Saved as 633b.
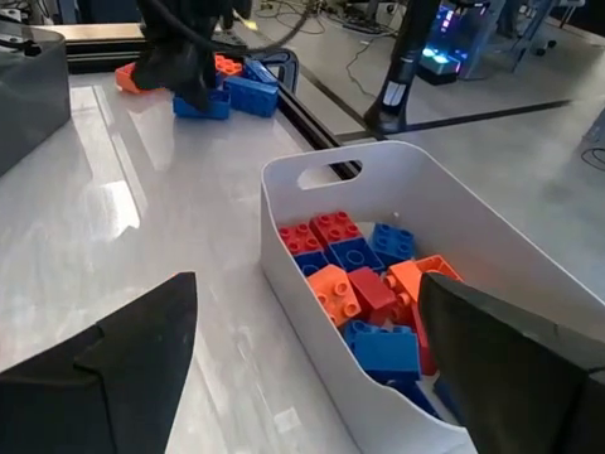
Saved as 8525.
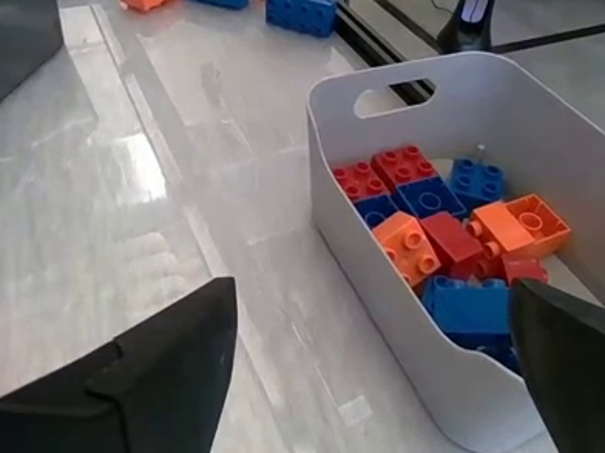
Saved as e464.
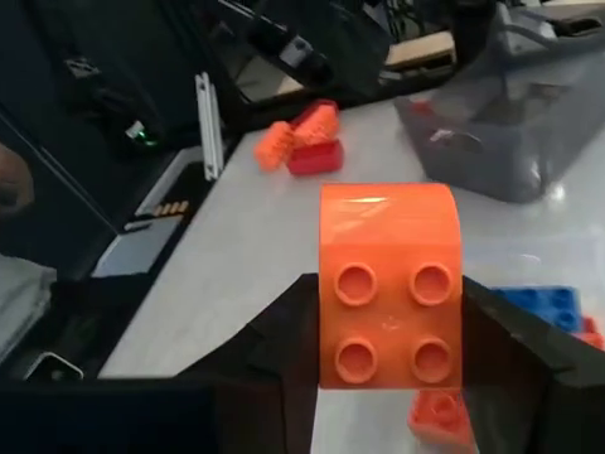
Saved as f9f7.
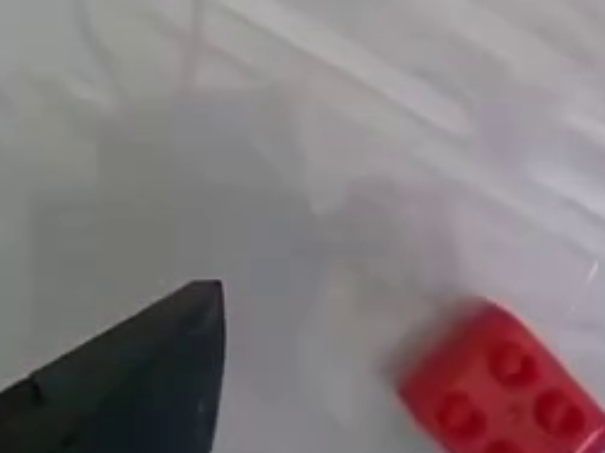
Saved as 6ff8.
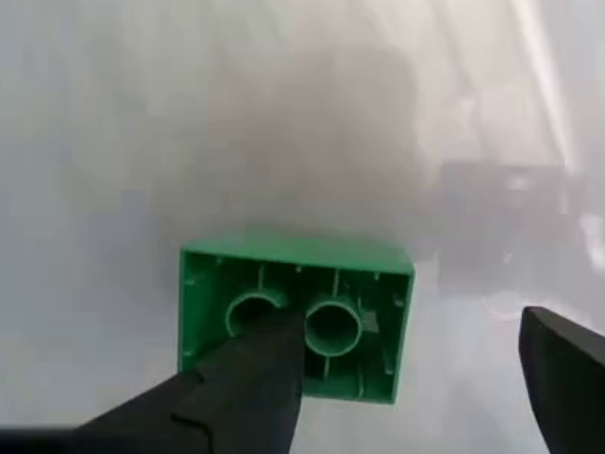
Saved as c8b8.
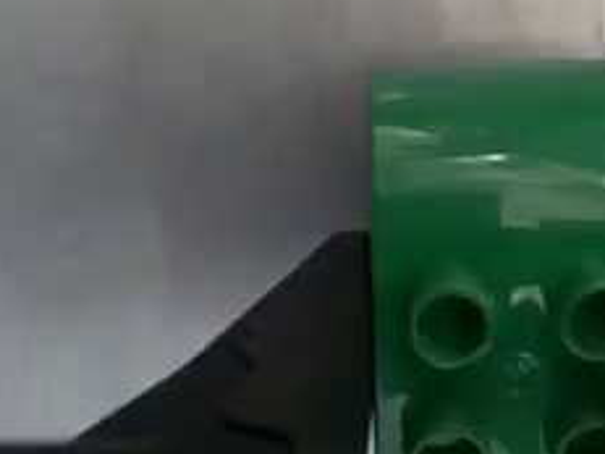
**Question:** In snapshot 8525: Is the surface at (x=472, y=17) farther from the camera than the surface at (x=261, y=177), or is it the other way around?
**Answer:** the surface at (x=472, y=17)

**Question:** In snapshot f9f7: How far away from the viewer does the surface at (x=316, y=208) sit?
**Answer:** 185 mm

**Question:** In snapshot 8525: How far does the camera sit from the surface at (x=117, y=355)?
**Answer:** 72 mm

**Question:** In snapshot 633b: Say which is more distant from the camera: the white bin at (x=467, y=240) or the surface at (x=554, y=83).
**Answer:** the surface at (x=554, y=83)

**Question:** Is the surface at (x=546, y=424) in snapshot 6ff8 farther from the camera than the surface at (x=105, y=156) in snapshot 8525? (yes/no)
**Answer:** no

